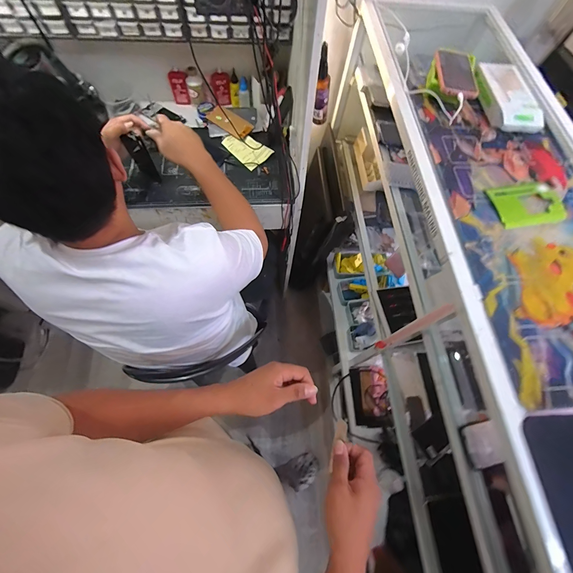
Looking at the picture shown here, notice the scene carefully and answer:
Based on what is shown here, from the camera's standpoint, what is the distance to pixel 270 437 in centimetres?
126.5

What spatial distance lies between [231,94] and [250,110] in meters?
0.078

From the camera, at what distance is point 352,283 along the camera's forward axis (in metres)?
1.219

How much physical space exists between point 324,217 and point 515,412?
0.790m

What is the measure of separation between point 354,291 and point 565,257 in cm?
76.5

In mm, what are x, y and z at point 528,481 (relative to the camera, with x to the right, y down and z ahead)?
(302, 243, 355)

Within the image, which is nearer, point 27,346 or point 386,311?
point 386,311

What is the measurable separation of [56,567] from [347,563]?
1.060 feet

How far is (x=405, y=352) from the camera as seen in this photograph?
0.877 meters

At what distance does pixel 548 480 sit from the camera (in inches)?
13.97

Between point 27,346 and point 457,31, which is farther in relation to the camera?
point 27,346

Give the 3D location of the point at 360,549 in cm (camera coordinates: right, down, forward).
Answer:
(9.0, 32.1, 34.7)

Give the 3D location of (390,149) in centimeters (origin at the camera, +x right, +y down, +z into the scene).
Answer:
(30.6, -40.4, 83.7)

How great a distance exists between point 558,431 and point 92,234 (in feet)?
2.452

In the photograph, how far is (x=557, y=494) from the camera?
1.143ft

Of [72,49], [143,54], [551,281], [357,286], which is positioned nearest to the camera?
[551,281]

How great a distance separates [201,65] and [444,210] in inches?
34.07

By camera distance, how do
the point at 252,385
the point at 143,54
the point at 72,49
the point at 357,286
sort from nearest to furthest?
the point at 252,385 → the point at 72,49 → the point at 143,54 → the point at 357,286

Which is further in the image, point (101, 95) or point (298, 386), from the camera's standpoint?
point (101, 95)

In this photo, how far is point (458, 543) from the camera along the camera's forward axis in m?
0.739

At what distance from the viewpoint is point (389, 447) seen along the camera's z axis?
3.308 ft

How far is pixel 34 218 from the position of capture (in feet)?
1.315

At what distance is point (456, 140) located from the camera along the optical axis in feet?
1.927
